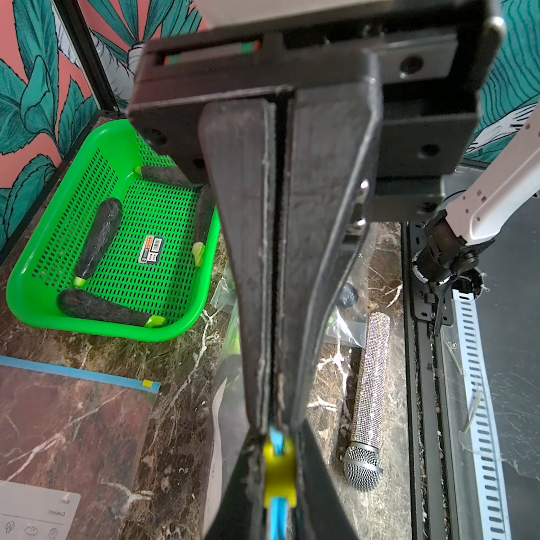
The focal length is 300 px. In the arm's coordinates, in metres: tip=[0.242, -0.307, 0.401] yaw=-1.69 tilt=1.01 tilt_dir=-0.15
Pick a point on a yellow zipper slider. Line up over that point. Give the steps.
Yellow zipper slider: pixel (278, 471)
Going straight down, the gripper lands at: (279, 432)
Offset right in the image ≈ -0.001 m
Offset up in the image ≈ -0.009 m
Image right, in the arm's axes = (cos(yaw), sin(yaw)) = (cos(-1.69), sin(-1.69)) = (-0.119, -0.993)
Image up, in the arm's axes = (-sin(yaw), cos(yaw)) = (0.993, -0.119)
Move = offset right × image right + offset up × image up = -0.001 × (-0.119, -0.993) + (-0.009) × (0.993, -0.119) = (-0.009, 0.002) m
Target = tip + move = (0.242, -0.307) + (-0.009, 0.002) = (0.233, -0.305) m
Distance to move = √((-0.009)² + 0.002²) = 0.009 m
Lined up to begin with (within 0.02 m)? 0.009 < 0.02, so yes
